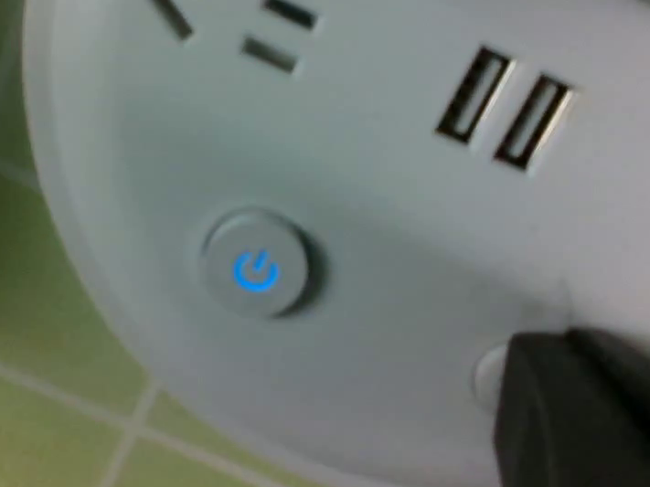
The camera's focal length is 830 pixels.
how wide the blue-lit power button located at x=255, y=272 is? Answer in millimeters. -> I'd say 15 mm.
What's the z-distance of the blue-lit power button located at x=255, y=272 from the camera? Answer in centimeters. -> 11.8 cm or so.
